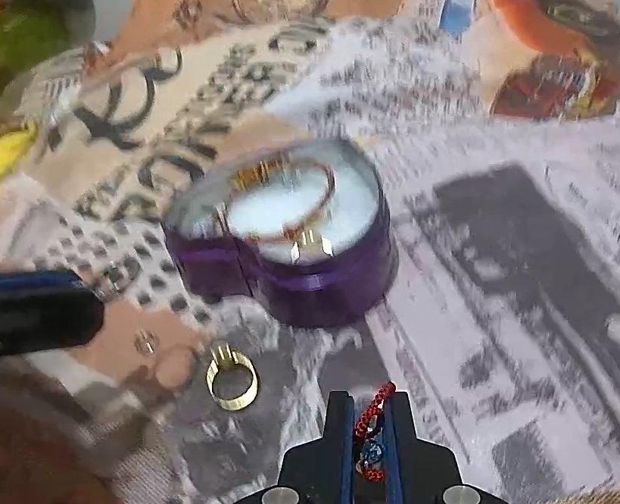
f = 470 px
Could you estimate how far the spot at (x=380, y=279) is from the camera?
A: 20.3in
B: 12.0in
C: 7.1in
C: 7.1in
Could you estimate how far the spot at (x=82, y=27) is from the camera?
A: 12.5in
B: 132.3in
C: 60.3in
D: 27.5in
C: 60.3in
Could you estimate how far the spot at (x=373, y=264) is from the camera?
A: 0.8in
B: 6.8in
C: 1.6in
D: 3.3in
B: 6.8in
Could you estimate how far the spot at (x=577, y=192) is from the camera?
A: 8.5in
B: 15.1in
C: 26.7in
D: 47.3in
A: 8.5in
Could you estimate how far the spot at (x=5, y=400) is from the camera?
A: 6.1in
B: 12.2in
A: 6.1in
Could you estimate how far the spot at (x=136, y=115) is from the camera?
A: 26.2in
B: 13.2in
B: 13.2in
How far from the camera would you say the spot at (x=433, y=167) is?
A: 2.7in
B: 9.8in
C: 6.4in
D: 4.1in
B: 9.8in
